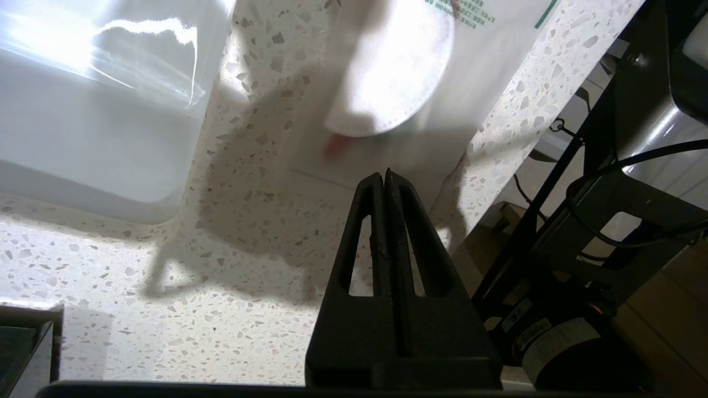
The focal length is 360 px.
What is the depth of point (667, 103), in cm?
23.7
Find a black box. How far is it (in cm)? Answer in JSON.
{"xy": [21, 353], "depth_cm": 14.4}
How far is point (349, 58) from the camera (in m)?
0.123
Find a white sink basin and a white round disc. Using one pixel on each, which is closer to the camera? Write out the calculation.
White sink basin: pixel (83, 137), depth ≈ 15.4 cm
White round disc: pixel (395, 71), depth ≈ 12.6 cm
Compare the depths: 12.6 < 15.4
Answer: white round disc
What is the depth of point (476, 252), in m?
1.220
